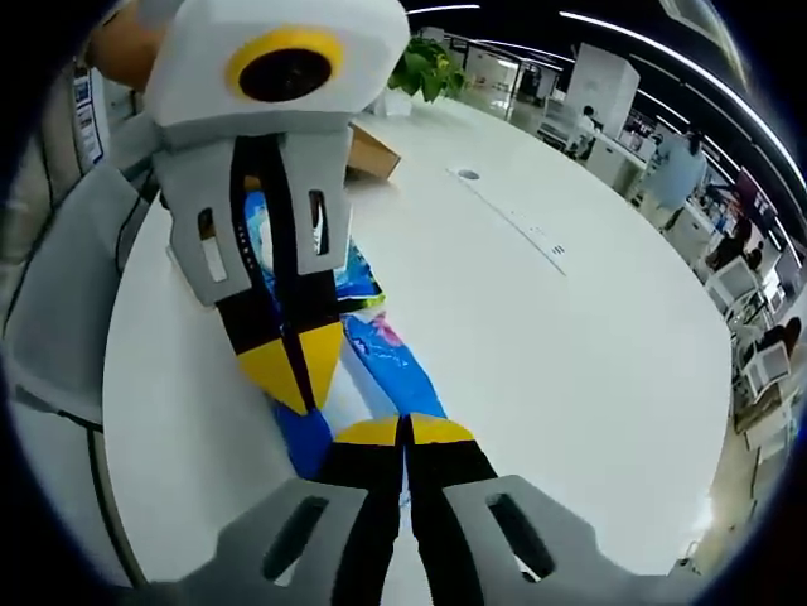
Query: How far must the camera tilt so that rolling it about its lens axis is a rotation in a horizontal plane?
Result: 37°.
